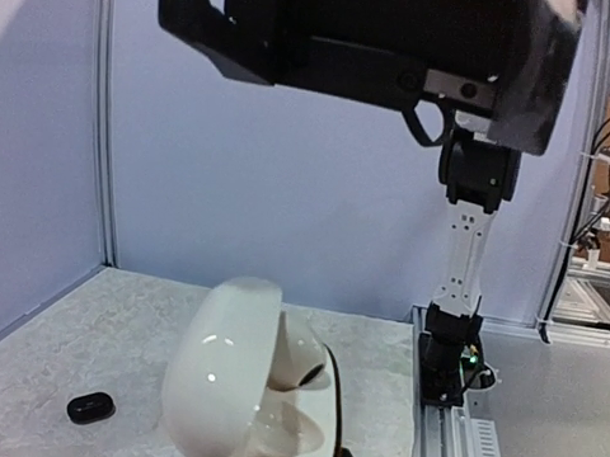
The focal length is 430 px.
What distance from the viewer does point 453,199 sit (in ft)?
1.65

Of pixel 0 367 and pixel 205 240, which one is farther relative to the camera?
pixel 205 240

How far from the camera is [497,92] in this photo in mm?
127

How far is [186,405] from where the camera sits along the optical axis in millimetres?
67

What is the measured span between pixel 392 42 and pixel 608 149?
906 millimetres

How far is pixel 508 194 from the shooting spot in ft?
1.50

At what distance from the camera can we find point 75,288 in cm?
83.3

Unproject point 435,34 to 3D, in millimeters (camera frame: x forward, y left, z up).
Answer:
(129, -44, 64)

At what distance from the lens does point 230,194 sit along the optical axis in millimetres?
904

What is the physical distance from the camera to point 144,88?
34.20 inches

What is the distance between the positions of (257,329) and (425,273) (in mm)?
836

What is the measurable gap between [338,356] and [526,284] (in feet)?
1.43

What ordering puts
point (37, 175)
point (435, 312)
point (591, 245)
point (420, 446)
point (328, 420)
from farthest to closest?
point (591, 245), point (37, 175), point (435, 312), point (420, 446), point (328, 420)

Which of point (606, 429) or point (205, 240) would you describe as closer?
point (606, 429)

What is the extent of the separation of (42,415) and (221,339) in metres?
0.59

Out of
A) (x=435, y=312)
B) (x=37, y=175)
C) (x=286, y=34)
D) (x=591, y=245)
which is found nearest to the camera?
(x=286, y=34)

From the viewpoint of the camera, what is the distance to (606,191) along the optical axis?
0.80 meters

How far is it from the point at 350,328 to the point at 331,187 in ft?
0.91

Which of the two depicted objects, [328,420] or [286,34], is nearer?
[328,420]

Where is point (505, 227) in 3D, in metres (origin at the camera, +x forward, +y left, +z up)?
(0.802, -0.399, 0.004)

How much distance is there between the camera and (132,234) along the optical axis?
98.4 centimetres

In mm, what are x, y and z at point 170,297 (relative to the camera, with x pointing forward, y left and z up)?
(845, 273, -141)

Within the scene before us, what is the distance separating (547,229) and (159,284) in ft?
2.69
